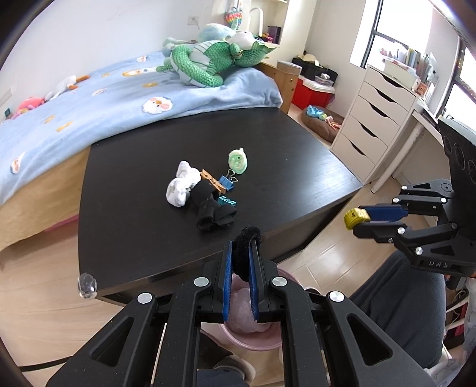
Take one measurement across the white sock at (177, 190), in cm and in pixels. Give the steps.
Actual size ≈ 6.7 cm
Edges: (169, 203), (192, 167)
Size in pixels = √((192 − 169)² + (203 − 167)²) = 43 px
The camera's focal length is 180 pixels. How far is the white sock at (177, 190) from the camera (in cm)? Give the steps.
Depth = focal length × actual size / size in pixels = 180 × 6.7 / 43 = 28.0 cm
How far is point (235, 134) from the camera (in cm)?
41.7
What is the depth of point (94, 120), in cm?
34.5
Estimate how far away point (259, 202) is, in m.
0.300
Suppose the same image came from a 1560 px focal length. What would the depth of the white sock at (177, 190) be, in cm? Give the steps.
Depth = focal length × actual size / size in pixels = 1560 × 6.7 / 43 = 243.1 cm
